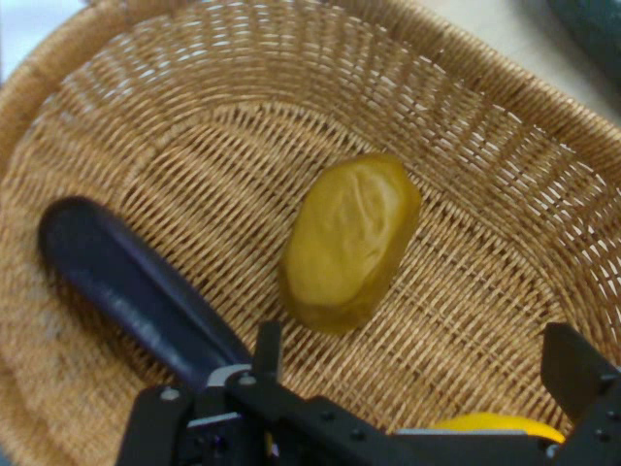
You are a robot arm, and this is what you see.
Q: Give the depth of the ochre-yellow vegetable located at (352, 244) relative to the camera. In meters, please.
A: 0.264 m
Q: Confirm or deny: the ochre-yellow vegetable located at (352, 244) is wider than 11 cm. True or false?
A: False
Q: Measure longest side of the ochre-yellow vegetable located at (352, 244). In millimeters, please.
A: 91 mm
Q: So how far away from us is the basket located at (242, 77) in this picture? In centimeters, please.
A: 34.3 cm
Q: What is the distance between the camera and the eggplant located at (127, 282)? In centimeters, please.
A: 28.8 cm
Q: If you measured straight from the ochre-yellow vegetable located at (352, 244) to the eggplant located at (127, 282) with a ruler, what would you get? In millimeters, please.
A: 112 mm
